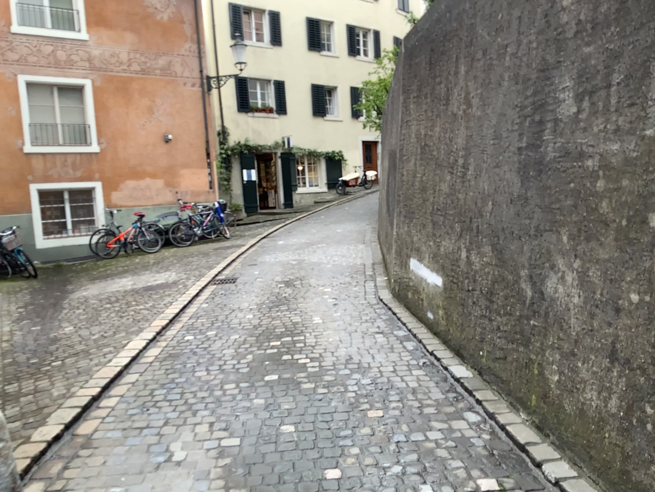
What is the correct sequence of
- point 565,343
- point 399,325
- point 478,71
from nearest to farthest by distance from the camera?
point 565,343 < point 478,71 < point 399,325

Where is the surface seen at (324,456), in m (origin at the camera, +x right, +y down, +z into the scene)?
(0.02, 1.08, 2.78)

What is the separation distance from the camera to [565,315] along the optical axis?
8.61 feet

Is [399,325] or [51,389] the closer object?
[51,389]

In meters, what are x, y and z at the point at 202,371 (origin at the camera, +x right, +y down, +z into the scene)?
(-0.90, 0.94, 4.07)

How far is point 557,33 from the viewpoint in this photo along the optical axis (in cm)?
276

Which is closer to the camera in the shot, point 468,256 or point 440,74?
point 468,256

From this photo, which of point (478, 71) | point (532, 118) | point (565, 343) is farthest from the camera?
point (478, 71)

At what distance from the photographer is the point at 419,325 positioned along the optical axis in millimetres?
4828

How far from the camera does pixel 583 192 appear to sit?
2508 mm

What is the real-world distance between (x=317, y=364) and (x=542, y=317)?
1.83 meters

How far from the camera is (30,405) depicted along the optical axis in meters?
3.51

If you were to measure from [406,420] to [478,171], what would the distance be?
1695 mm

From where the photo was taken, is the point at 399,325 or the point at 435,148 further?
the point at 399,325

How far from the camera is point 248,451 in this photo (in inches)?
112

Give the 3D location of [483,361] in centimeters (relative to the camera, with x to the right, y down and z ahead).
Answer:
(106, 75, 353)

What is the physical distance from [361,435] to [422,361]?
1211 mm

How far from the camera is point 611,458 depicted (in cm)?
227

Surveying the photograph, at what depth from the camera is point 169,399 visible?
11.7 ft

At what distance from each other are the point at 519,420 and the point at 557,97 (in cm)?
172

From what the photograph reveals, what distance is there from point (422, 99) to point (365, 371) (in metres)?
2.55

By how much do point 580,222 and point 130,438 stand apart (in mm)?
2626

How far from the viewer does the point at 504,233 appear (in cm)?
326
